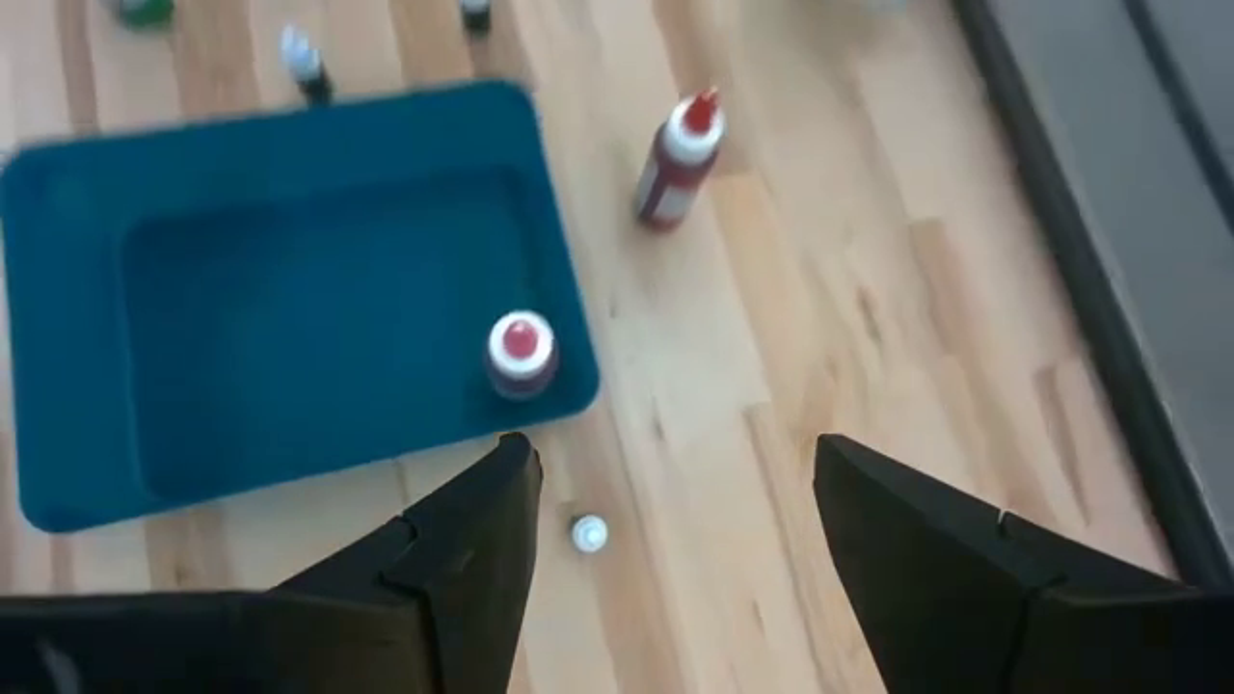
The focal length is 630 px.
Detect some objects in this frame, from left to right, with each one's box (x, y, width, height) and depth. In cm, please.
1. blue plastic tray: [0, 83, 598, 447]; 35.3 cm
2. small white bottle: [280, 25, 54, 79]; 35.4 cm
3. red bottle with white cap: [486, 310, 71, 91]; 26.9 cm
4. small white bottle: [571, 515, 38, 38]; 33.1 cm
5. red bottle with white cap: [634, 89, 91, 142]; 31.2 cm

